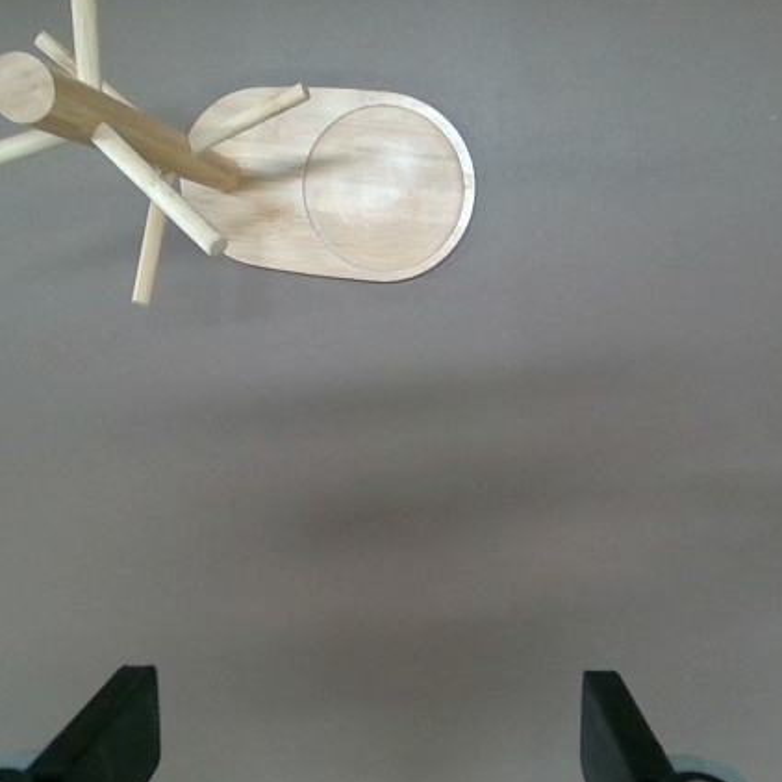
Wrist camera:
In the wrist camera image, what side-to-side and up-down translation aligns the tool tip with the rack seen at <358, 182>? left by 3.6 centimetres, then up by 20.0 centimetres
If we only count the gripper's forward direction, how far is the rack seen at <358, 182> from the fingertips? 39.1 centimetres
